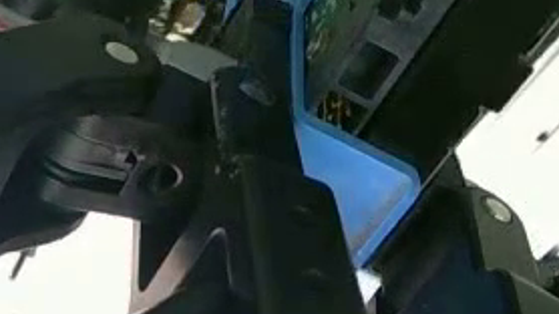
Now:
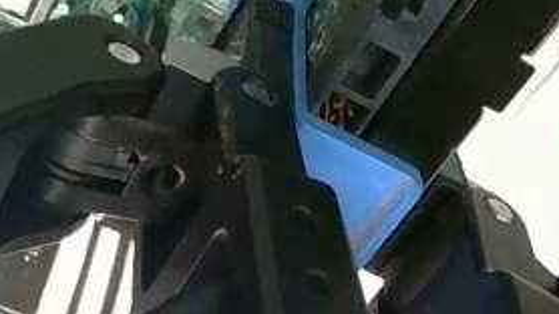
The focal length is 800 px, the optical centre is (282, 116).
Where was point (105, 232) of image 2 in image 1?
hidden
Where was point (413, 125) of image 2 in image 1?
moved
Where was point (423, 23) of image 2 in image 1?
moved
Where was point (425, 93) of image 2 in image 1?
moved
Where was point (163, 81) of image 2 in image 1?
on the gripper
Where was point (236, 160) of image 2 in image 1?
on the gripper
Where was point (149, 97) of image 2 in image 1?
on the gripper
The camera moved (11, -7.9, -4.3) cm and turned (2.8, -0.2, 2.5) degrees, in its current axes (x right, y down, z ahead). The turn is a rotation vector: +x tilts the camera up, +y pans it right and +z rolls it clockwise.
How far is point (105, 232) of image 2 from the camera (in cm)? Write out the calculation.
Match in image 1: hidden, so can't triangulate
Depth by eye ≈ 52.9 cm
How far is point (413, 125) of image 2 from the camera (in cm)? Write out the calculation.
Match in image 1: it moved, so can't triangulate
Depth by eye ≈ 13.3 cm
